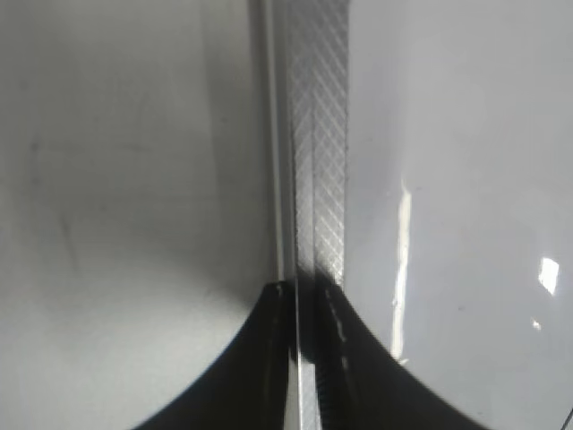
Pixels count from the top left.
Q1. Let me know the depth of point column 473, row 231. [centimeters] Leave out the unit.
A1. 14.3

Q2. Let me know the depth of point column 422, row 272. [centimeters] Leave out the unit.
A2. 14.1

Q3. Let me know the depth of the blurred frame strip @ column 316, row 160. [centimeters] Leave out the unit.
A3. 11.2

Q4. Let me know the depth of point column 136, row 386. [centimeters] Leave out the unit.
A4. 12.0

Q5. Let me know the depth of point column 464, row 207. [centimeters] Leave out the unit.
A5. 13.8

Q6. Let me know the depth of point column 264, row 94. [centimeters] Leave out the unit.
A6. 10.5

